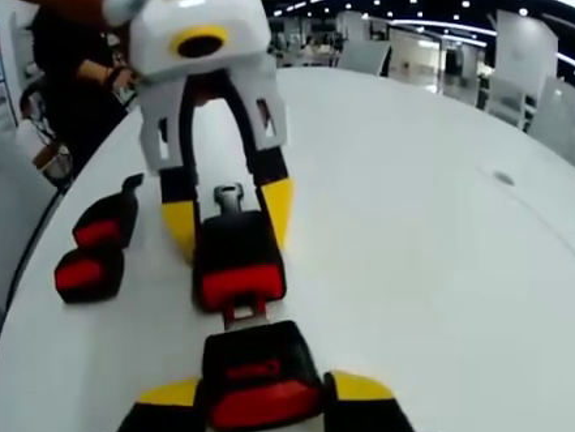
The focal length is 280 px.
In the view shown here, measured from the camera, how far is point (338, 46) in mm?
4805

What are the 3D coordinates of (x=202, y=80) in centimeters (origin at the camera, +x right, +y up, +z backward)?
(-5.5, 9.6, -16.9)

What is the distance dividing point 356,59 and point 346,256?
5.423ft

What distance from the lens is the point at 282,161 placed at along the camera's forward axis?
0.180 m

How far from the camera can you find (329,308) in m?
0.156

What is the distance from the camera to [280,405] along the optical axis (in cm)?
8.7

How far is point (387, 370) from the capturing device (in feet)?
0.397

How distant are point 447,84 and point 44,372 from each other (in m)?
6.490

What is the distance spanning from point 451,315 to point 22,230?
1.431 ft

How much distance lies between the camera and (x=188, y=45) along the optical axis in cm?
11.2

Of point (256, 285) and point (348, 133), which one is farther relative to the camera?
point (348, 133)

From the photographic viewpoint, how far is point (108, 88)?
33.05 inches

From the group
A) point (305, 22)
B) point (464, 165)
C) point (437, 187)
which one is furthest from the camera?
point (305, 22)

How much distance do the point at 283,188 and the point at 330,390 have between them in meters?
0.128

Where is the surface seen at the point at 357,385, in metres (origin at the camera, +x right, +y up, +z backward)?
(0.028, -0.060, -0.085)

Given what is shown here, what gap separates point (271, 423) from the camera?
0.282ft

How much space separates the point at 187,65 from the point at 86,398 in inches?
7.75

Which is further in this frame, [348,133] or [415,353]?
[348,133]

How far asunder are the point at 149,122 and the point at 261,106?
7.3 centimetres

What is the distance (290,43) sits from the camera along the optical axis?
5013 millimetres

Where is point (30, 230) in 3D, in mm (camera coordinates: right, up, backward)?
(-317, -3, -233)

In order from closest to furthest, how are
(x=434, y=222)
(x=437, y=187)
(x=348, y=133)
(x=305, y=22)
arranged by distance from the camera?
1. (x=434, y=222)
2. (x=437, y=187)
3. (x=348, y=133)
4. (x=305, y=22)

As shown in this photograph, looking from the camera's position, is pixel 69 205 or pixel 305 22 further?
pixel 305 22
